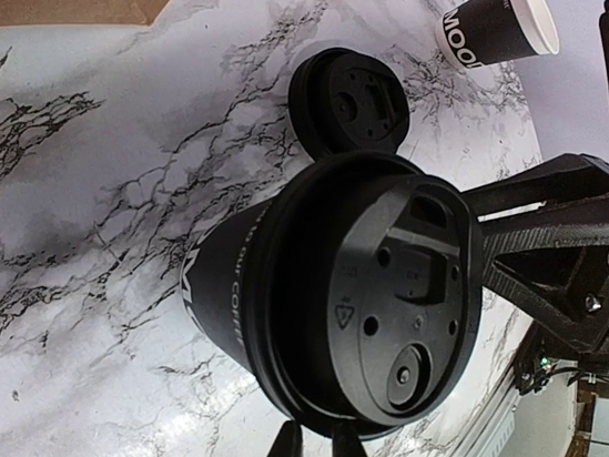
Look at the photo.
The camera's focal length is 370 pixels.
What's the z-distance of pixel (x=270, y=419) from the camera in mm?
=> 202 mm
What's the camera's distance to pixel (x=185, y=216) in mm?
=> 183 mm
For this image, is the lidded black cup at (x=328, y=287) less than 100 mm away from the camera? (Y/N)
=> Y
